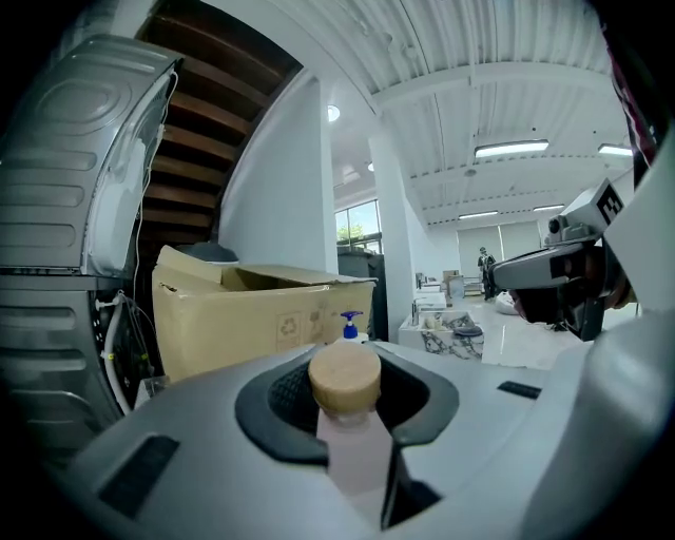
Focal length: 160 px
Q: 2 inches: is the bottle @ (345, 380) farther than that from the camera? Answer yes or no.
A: yes
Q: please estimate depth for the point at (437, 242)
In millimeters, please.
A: 5211 millimeters or so.
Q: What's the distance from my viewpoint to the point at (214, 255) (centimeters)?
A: Its depth is about 88 centimeters.
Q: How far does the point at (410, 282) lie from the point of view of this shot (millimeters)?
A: That's 1306 millimeters.
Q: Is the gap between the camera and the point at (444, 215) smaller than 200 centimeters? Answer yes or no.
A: no
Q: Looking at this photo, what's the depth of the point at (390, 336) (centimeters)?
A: I'd estimate 139 centimeters.
